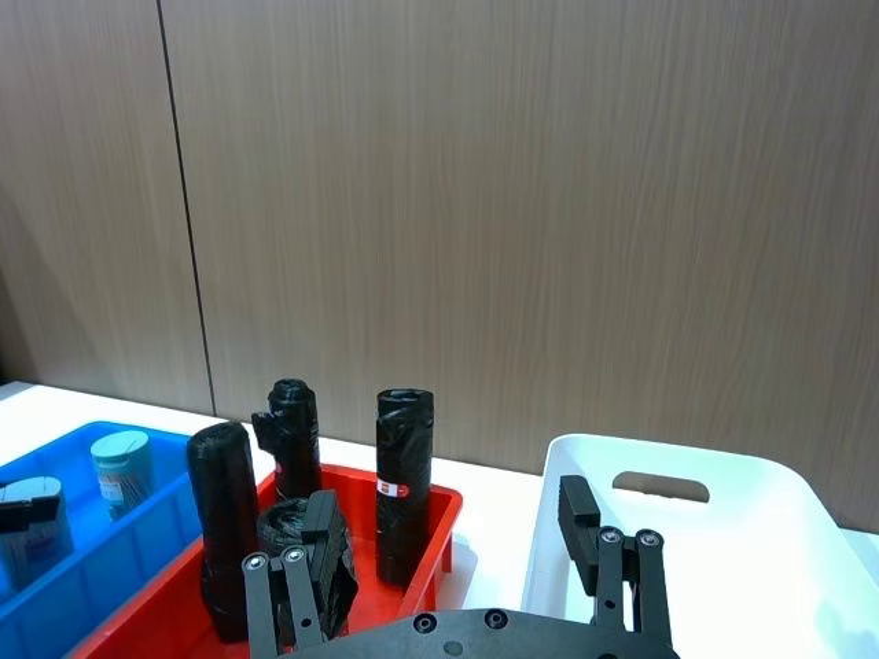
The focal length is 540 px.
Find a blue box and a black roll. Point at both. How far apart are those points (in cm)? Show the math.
Blue box: at (117, 555), depth ≈ 41.9 cm
Black roll: at (404, 422), depth ≈ 41.4 cm
Offset across the image ≈ 24.8 cm
Depth offset = 41.9 − 41.4 = 0.5 cm
Straight-line distance = √(offset across the image² + depth offset²) = √(24.8² + 0.5²) = 24.8 cm
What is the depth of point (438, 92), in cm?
52.5
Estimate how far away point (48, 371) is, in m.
0.819
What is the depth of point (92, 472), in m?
0.570
